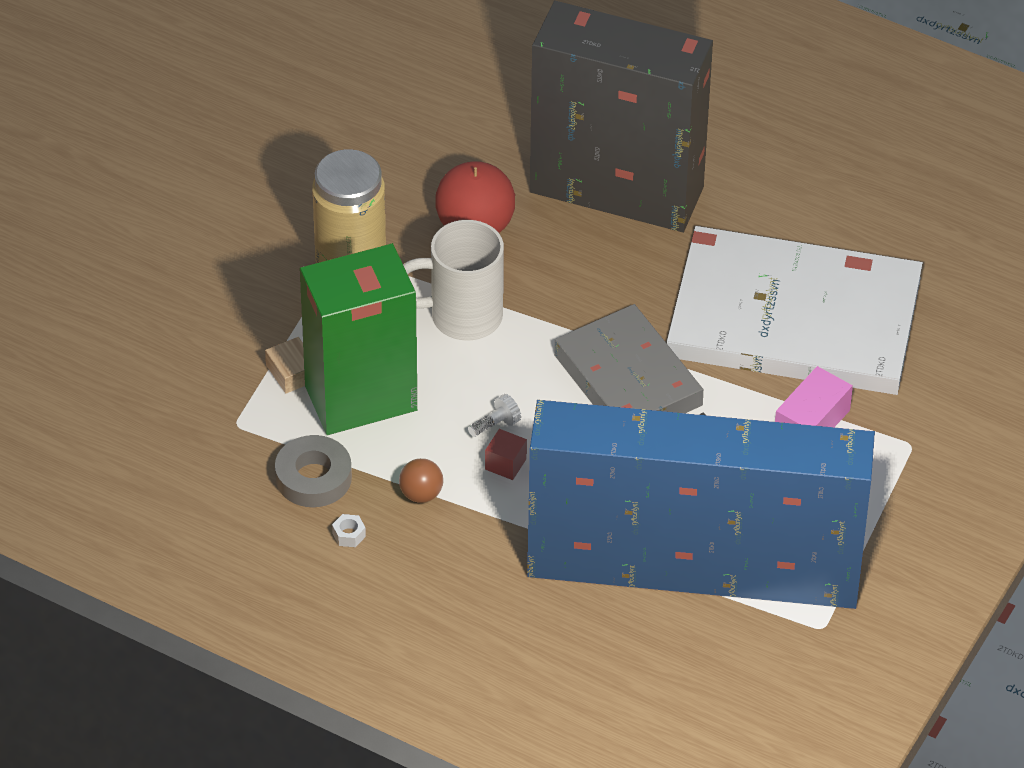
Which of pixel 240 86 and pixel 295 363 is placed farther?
pixel 240 86

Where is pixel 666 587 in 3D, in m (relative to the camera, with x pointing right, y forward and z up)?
(0.136, 3.652, -0.179)

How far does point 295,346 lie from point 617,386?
0.980 ft

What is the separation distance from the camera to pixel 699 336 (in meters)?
3.821

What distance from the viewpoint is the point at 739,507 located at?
3555 millimetres

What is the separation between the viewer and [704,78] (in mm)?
3828

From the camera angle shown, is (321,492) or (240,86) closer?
(321,492)

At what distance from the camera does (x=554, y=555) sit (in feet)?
11.928

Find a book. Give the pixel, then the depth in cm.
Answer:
(795, 309), 384.3 cm

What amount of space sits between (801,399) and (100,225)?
69.7 centimetres

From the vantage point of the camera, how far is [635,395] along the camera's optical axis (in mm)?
3770

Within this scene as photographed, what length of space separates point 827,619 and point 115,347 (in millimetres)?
715

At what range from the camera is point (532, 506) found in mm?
3587

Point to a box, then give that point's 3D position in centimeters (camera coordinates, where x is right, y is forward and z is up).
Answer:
(359, 338), at (-13.5, 368.2, 4.0)

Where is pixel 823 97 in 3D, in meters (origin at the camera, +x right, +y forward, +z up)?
(0.304, 4.051, 0.280)

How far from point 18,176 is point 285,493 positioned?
1.567ft

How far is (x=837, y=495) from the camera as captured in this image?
352.8cm

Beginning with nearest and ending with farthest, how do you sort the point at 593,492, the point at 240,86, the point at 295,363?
the point at 593,492, the point at 295,363, the point at 240,86

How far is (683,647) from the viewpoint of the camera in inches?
142.38
